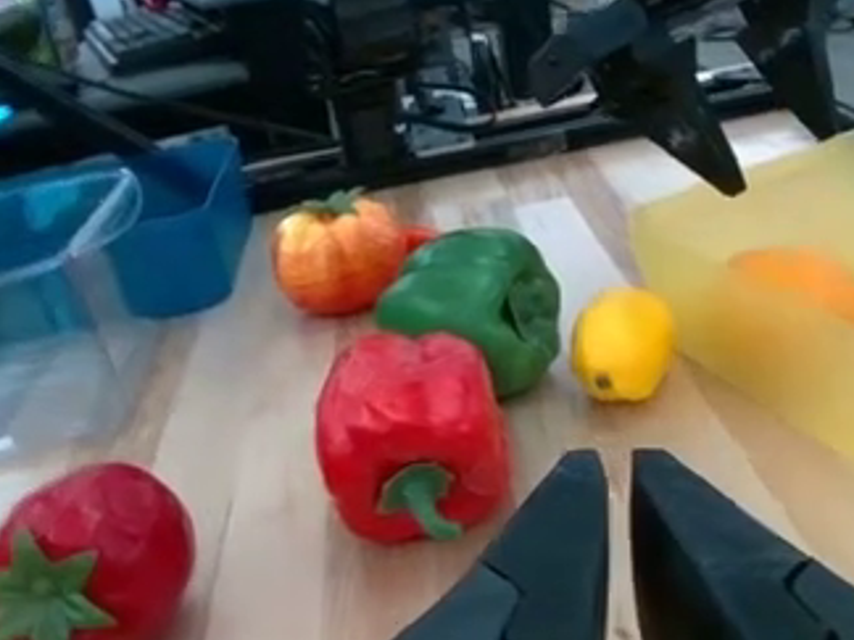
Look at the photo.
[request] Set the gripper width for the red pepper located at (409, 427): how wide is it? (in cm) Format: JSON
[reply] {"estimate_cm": 6.9}
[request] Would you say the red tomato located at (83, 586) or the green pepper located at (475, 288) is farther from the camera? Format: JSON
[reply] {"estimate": "green pepper"}
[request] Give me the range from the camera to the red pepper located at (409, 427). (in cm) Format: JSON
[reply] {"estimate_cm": 30.2}
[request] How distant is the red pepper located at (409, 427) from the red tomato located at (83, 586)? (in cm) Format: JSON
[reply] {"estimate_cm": 11.6}
